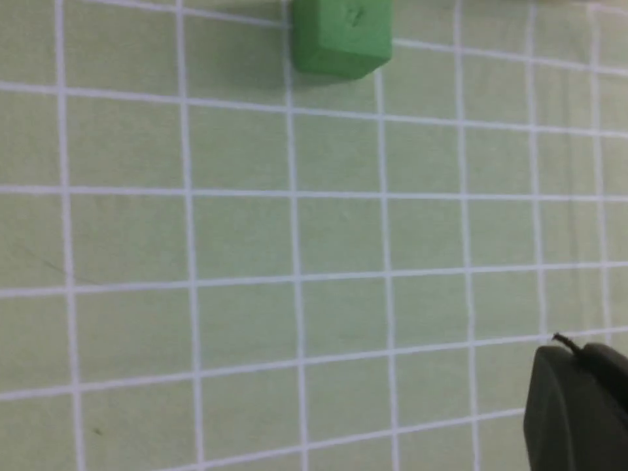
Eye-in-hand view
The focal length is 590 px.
Operator: I'd like the distance from the camera to the point at (510, 83). (in cm) Tell me briefly.
Robot: Roughly 33.9cm.
Operator: Find the distance between the green cube and the camera. (in cm) Tell me briefly.
Robot: The camera is 25.7cm from the green cube.
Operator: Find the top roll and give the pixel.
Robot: This photo doesn't show any top roll.
